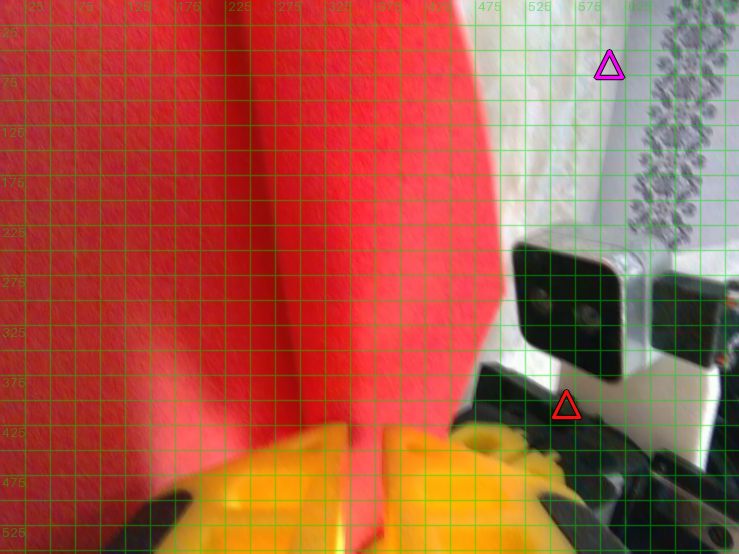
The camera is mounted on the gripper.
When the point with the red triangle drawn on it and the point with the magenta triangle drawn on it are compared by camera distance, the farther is the point with the magenta triangle drawn on it.
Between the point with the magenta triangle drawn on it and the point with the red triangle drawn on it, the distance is 0.41 m.
